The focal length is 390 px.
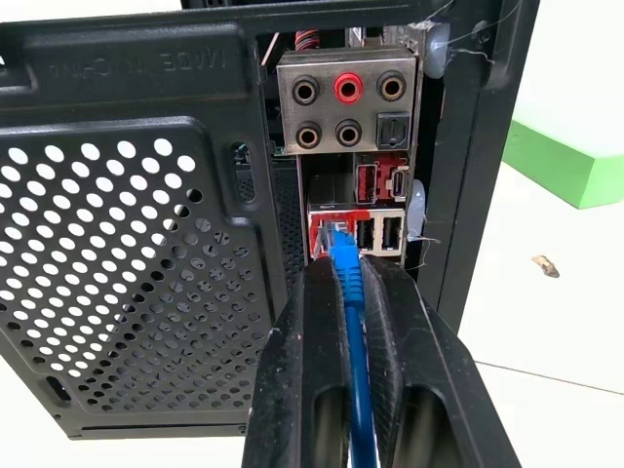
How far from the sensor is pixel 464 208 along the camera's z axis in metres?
0.109

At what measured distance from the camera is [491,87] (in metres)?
0.090

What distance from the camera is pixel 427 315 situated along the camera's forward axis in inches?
2.73

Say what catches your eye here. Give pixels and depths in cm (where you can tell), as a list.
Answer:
- red-framed port (326, 235): 12.0 cm
- blue ethernet cable (349, 293)

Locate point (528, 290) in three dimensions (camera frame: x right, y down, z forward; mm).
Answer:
(149, 38, 256)

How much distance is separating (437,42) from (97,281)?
12.0 centimetres

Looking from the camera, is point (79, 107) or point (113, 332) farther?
point (113, 332)

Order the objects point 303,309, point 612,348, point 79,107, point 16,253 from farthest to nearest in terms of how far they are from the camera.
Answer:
point 612,348
point 16,253
point 79,107
point 303,309

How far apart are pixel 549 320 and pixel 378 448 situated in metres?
0.217

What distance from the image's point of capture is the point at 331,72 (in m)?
0.091

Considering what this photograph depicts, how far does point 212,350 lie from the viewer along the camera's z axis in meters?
0.150

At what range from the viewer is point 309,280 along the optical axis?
8.4 cm

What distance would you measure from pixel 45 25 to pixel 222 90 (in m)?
0.039

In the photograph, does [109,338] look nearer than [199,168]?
No

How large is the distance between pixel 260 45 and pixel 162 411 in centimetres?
15.9

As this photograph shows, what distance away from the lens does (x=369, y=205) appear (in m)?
0.113

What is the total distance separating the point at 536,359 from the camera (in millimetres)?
215

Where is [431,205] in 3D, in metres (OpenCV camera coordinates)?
(0.035, -0.008, 0.109)
